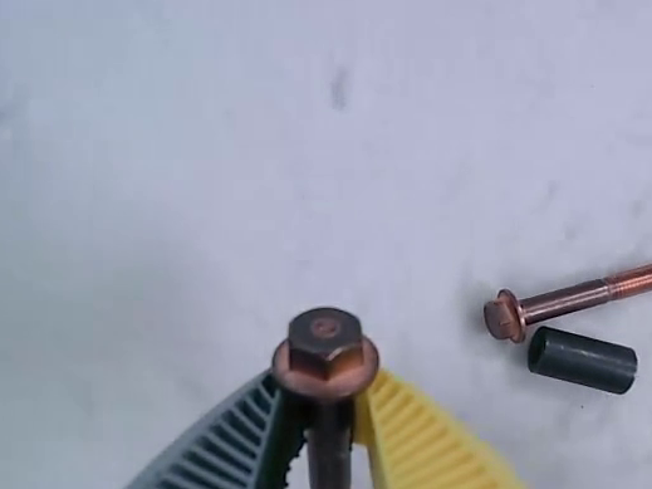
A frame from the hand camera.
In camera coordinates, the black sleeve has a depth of 8.0 inches.
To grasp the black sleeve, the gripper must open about 0.7 inches.
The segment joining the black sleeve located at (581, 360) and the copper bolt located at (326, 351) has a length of 5.1 inches.
